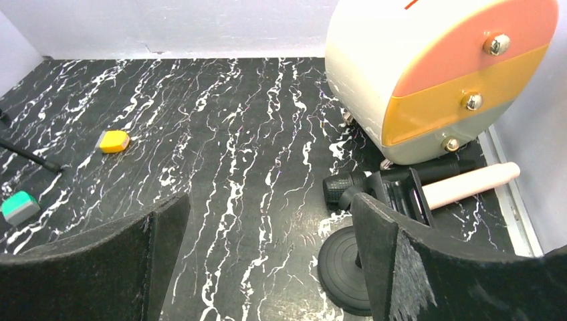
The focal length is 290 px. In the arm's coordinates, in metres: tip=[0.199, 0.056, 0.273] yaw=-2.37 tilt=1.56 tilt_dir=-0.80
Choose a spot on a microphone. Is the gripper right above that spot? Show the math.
Microphone: at (341, 189)
Spot straight below the gripper: (305, 313)
Error right in the picture ≈ 0.063 m
Error up in the picture ≈ 0.149 m
Picture right, in the arm's axes = (cos(yaw), sin(yaw)) = (cos(-2.37), sin(-2.37)) = (-0.717, -0.697)
Picture up, in the arm's axes = (-sin(yaw), cos(yaw)) = (0.697, -0.717)
Move = error right * picture right + error up * picture up = 0.063 * (-0.717, -0.697) + 0.149 * (0.697, -0.717) = (0.059, -0.151) m
Target = tip + move = (0.199, 0.056) + (0.059, -0.151) = (0.258, -0.095) m
Length of the move = sqrt(0.059^2 + (-0.151)^2) = 0.162 m
Lined up (within 0.02 m)? 0.162 >= 0.02, so no
